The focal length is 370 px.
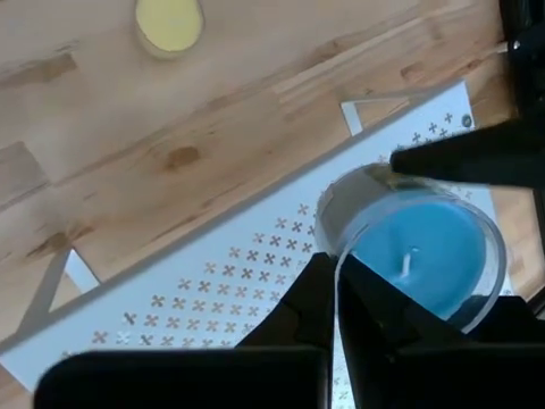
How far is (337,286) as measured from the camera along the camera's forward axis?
8.8 cm

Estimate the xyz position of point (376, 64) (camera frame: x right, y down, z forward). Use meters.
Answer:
(0.116, -0.156, 0.401)

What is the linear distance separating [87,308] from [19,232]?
0.167 m

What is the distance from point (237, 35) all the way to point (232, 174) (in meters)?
0.129

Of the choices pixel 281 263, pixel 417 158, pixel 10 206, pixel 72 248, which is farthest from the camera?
pixel 72 248

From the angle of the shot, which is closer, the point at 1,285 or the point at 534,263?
the point at 1,285

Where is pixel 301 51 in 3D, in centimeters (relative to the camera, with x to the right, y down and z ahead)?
(3.0, -15.3, 36.8)

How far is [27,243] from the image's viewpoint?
316mm

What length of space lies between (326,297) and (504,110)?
0.539 metres

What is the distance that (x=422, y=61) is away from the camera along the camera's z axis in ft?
1.390

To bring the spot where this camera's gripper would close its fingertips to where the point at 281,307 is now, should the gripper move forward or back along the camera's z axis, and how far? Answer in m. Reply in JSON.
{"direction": "back", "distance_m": 0.036}

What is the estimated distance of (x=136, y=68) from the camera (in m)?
0.320

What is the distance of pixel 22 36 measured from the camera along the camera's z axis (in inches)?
11.37

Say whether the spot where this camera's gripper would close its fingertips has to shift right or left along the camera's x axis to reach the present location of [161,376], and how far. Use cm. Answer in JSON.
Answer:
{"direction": "left", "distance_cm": 3.0}

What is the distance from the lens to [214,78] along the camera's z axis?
344 millimetres

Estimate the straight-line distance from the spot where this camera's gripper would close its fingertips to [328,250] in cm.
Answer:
0.6

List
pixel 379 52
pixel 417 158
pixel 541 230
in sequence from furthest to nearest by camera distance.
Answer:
1. pixel 541 230
2. pixel 379 52
3. pixel 417 158

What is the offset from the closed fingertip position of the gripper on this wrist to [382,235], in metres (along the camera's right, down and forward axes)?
(0.014, -0.009, 0.002)

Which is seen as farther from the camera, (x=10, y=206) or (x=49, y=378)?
(x=10, y=206)

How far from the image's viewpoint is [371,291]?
0.255 ft

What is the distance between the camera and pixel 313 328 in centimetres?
6.3

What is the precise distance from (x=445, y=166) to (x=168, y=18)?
0.260m

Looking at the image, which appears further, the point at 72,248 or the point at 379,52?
the point at 379,52

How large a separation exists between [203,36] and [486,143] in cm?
29.5

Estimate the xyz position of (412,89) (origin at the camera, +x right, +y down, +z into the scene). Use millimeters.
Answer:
(167, -137, 425)

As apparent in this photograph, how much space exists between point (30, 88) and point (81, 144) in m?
0.053

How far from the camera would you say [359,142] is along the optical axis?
233mm
